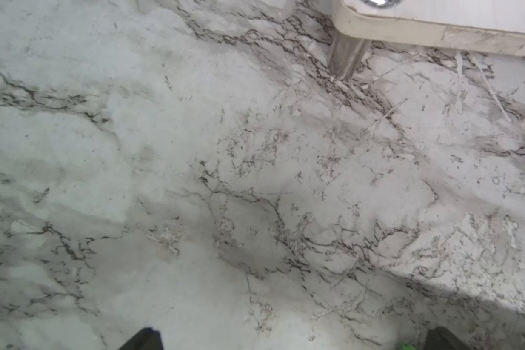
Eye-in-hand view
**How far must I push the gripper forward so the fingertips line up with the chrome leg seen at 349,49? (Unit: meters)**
0.121

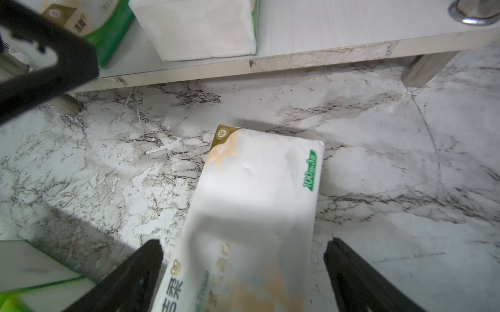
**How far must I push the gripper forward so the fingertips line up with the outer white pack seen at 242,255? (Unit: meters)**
0.006

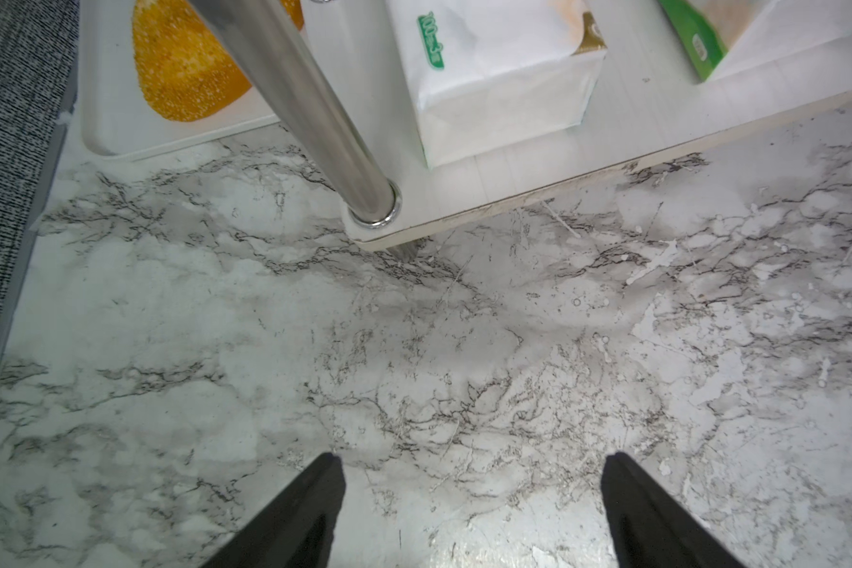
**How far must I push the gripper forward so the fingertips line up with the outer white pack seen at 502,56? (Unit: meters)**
0.094

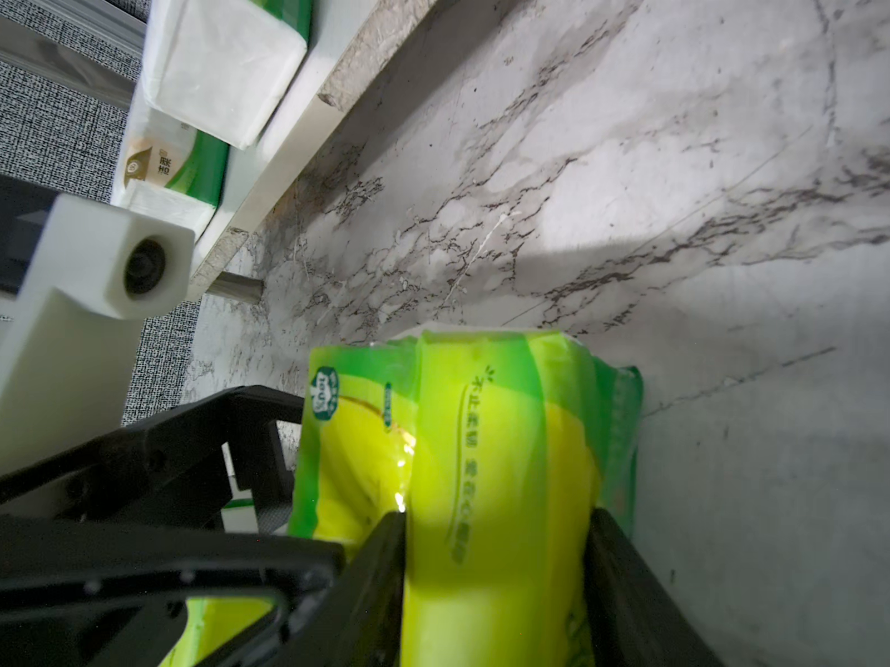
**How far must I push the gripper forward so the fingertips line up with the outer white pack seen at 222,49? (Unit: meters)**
0.155

